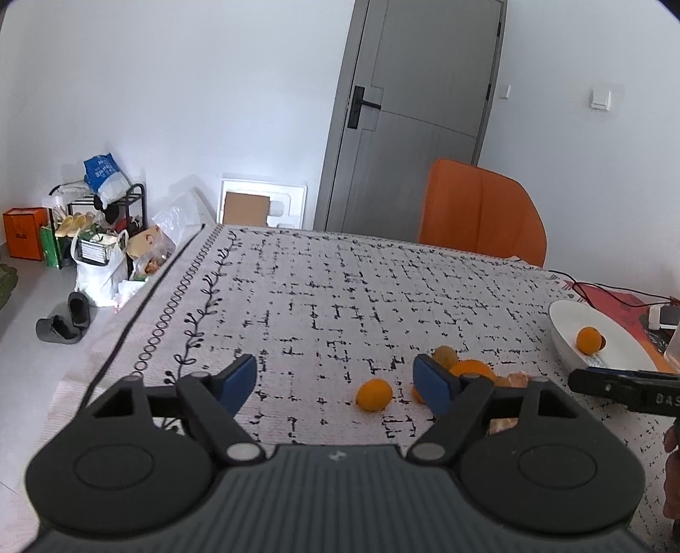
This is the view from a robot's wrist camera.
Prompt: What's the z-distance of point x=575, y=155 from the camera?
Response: 92.5 centimetres

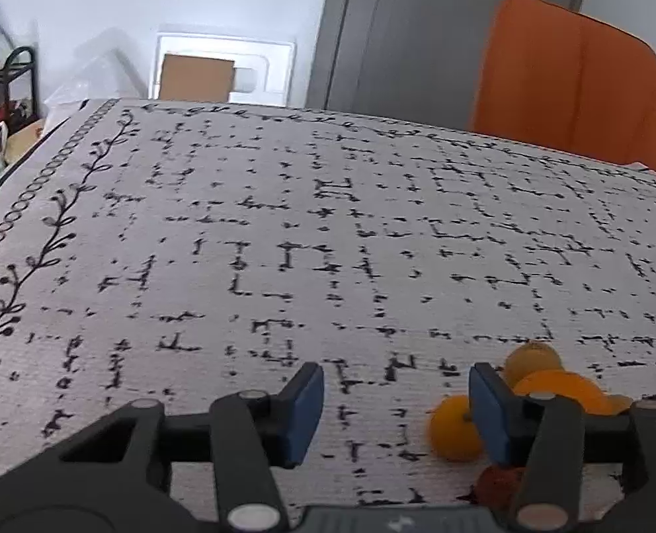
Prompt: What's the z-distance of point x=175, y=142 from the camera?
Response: 34.2 centimetres

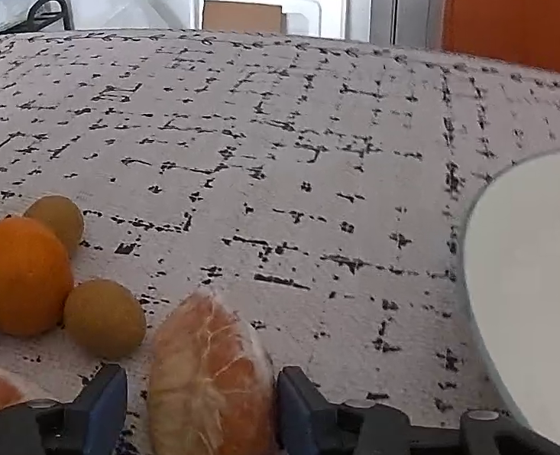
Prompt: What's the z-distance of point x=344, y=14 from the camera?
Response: 157.2 centimetres

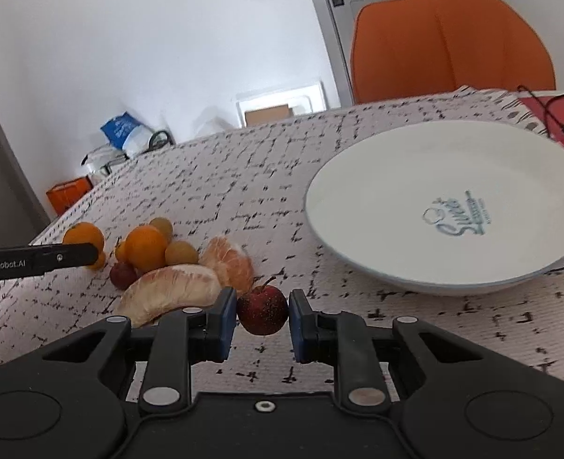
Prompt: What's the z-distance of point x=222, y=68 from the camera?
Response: 167.5 centimetres

